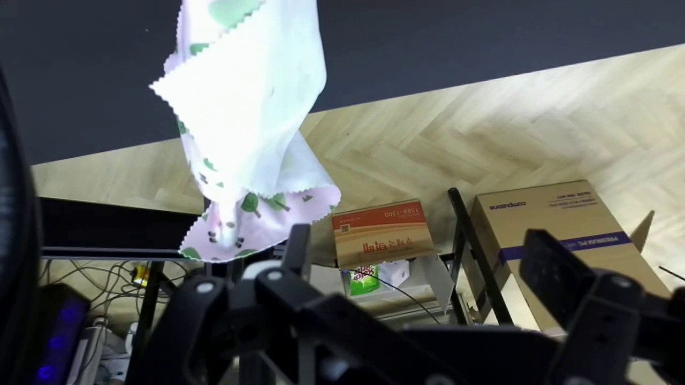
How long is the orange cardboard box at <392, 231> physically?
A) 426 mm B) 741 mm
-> A)
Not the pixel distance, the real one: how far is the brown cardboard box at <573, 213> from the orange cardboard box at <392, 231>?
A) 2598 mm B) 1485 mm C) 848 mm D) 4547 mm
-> C)
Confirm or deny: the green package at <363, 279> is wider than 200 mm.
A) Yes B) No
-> B)
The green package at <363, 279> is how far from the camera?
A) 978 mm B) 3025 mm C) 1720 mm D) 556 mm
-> C)
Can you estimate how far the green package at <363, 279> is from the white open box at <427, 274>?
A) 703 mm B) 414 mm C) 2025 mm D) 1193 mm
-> B)
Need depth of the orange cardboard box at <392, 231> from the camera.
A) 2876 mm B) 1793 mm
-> B)
